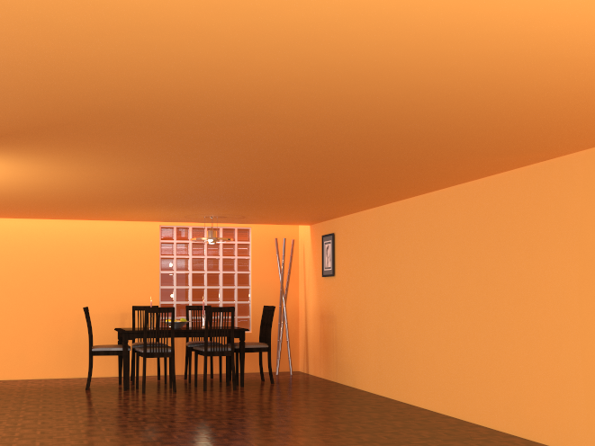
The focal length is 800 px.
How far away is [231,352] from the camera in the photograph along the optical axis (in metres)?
7.61

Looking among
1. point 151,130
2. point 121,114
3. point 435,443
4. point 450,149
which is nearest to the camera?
point 121,114

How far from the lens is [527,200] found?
504 cm

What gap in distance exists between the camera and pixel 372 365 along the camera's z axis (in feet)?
24.1

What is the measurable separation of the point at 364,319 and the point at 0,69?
5191mm

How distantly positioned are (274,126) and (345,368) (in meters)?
4.61

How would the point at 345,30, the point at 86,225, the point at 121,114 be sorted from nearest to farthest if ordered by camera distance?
1. the point at 345,30
2. the point at 121,114
3. the point at 86,225

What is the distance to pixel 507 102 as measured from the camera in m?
3.42

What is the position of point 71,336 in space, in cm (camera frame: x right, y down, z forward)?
(-250, 126, 873)

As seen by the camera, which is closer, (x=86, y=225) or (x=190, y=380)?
(x=190, y=380)

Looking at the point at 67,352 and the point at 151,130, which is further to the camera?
the point at 67,352

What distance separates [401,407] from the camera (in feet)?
20.8

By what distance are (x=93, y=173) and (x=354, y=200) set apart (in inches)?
95.8

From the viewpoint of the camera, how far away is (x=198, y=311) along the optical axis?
8684 millimetres

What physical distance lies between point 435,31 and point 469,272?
3.43 metres

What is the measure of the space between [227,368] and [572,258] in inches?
167

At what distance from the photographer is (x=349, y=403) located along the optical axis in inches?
260

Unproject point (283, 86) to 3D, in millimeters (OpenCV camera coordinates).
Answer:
(-56, -528, 3141)

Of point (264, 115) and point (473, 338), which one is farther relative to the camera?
point (473, 338)

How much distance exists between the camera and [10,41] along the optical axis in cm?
258

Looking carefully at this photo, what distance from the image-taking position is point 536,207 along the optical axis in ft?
16.2

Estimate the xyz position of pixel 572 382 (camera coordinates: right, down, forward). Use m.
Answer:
(1.57, 0.91, 4.54)

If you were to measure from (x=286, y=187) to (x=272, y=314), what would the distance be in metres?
2.51
